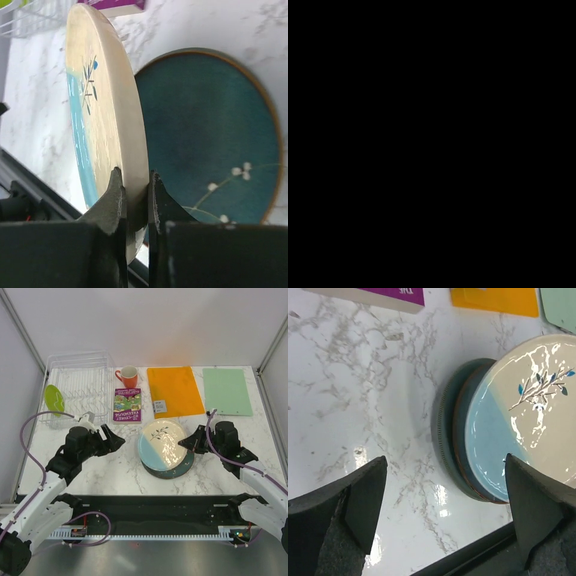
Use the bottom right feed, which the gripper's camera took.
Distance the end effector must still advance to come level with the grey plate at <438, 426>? 11.7 centimeters
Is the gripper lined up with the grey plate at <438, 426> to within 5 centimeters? No
